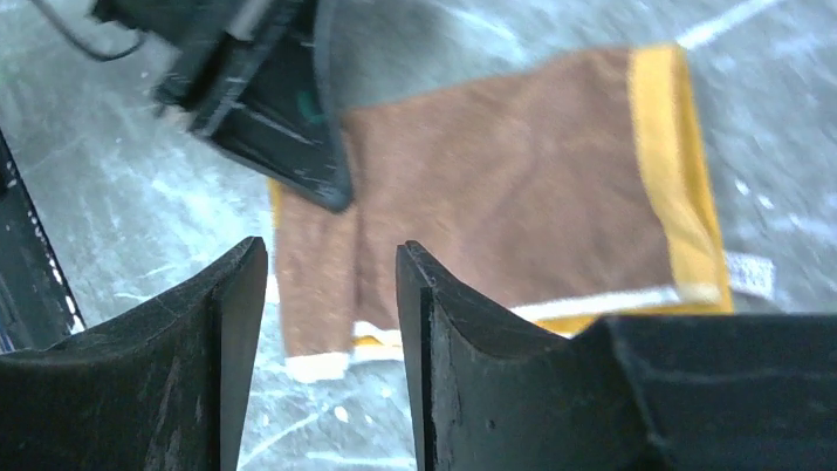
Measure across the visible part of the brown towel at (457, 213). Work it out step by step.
Actual span ≈ 20.1 cm
Edge pixels: (276, 244), (706, 172)
Span in the image = √((706 - 276)² + (244 - 172)²) = 436 px
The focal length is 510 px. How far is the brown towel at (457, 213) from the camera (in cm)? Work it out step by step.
Depth = focal length · actual span / span in the image = 510 · 20.1 / 436 = 23.5 cm
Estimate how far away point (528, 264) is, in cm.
23.5
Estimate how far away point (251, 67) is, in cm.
20.7
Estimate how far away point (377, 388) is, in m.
0.27
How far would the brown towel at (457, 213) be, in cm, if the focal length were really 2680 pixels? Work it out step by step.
Depth = focal length · actual span / span in the image = 2680 · 20.1 / 436 = 123.6 cm
